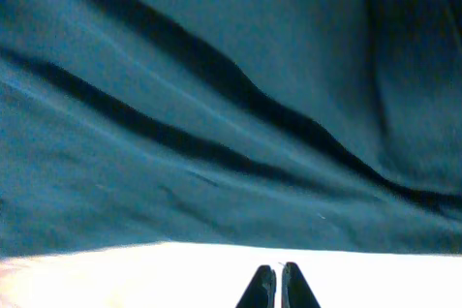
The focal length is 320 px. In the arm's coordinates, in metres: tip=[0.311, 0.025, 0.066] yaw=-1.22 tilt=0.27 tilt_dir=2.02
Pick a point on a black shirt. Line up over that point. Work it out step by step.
Black shirt: pixel (262, 126)
Where the gripper would land: (320, 174)
Error right in the image ≈ -0.032 m
Error up in the image ≈ 0.022 m
Image right, in the arm's axes = (cos(yaw), sin(yaw)) = (cos(-1.22), sin(-1.22)) = (0.344, -0.939)
Image up, in the arm's axes = (-sin(yaw), cos(yaw)) = (0.939, 0.344)
Move = error right · image right + error up · image up = -0.032 · (0.344, -0.939) + 0.022 · (0.939, 0.344) = (0.010, 0.038) m
Target = tip + move = (0.311, 0.025) + (0.010, 0.038) = (0.321, 0.063) m
Distance to move = √(0.010² + 0.038²) = 0.039 m
Lined up already (within 0.02 m)? 0.039 ≥ 0.02, so no
